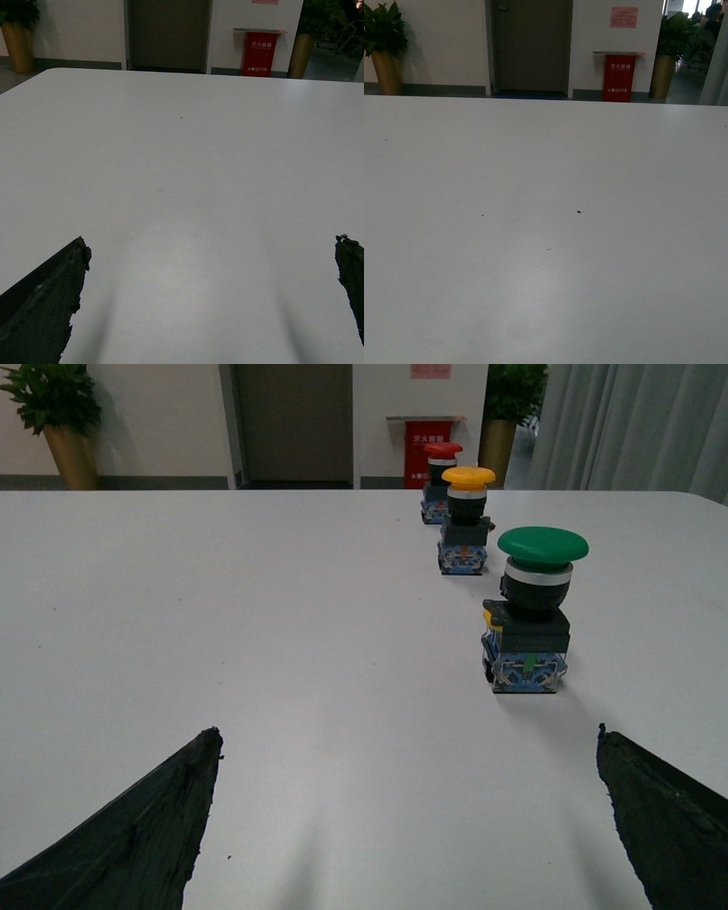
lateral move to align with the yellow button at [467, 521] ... right by 2.7 in
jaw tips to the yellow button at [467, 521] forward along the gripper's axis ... 10.4 in
